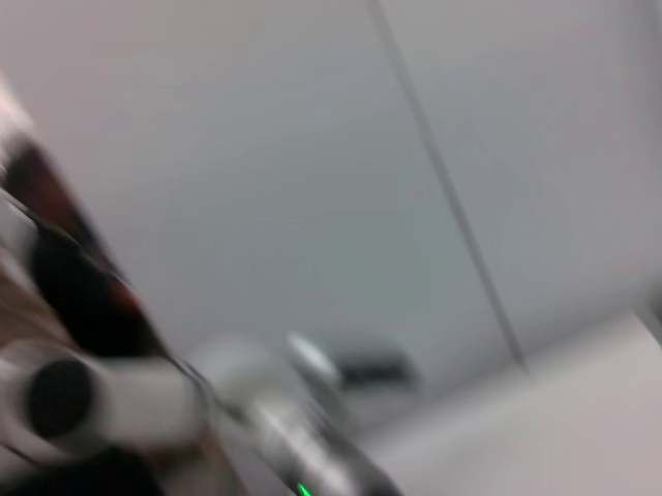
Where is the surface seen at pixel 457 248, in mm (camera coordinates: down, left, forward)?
(-3, -152, 795)

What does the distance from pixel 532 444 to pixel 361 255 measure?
290mm

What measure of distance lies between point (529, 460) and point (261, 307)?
1.154ft

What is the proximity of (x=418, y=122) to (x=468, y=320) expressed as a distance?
0.27 m

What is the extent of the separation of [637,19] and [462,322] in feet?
1.35

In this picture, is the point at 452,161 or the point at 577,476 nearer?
the point at 577,476

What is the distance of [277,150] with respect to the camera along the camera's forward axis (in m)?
0.73

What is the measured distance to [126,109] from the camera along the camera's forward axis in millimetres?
696

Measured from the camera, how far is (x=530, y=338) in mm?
825

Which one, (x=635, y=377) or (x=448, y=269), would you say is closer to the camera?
(x=635, y=377)

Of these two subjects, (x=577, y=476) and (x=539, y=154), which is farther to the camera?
(x=539, y=154)

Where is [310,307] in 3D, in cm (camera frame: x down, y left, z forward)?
(7.2, 3.4, 79.0)

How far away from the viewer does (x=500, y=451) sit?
660 millimetres

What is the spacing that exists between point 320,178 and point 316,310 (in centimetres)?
16.9

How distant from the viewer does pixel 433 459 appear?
0.69m

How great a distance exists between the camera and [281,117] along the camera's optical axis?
2.361ft

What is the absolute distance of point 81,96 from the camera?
687 millimetres

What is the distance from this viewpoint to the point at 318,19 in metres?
0.69

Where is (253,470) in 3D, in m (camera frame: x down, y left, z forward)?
(0.287, 0.109, 0.819)

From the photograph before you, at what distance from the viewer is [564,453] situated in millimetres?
620

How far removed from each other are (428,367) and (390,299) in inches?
4.33
